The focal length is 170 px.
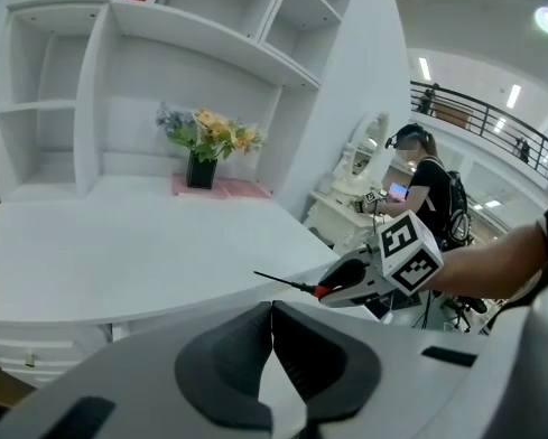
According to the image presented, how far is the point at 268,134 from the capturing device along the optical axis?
0.80m

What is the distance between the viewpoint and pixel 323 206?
1207 mm

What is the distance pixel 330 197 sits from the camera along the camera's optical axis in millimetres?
1257

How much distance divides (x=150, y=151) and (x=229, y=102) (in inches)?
15.08

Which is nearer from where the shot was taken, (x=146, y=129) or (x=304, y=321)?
(x=304, y=321)

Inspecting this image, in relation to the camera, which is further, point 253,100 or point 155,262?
point 253,100

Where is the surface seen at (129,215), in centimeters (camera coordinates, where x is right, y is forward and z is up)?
(-36.5, 35.0, 1.1)

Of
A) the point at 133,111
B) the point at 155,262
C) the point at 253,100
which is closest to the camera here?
the point at 155,262

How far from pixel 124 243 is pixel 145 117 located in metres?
0.51

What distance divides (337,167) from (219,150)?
1.06 m

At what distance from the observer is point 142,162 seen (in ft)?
1.79

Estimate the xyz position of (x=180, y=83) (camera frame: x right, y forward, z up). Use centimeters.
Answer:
(-34.6, 48.6, 51.4)

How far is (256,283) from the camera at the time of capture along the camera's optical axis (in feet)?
1.07

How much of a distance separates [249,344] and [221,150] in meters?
0.52

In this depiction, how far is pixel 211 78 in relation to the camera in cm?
53.4

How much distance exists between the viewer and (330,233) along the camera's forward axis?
1166 mm

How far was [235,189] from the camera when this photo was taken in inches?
28.05

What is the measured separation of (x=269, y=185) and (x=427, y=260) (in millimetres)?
711

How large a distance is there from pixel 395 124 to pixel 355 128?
86.6 cm

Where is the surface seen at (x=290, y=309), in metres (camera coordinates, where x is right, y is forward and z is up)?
(0.010, 0.093, -0.054)

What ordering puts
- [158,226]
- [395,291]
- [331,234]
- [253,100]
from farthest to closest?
1. [331,234]
2. [253,100]
3. [158,226]
4. [395,291]

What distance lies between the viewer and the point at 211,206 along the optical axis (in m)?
0.54

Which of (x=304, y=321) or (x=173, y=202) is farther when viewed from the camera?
(x=173, y=202)
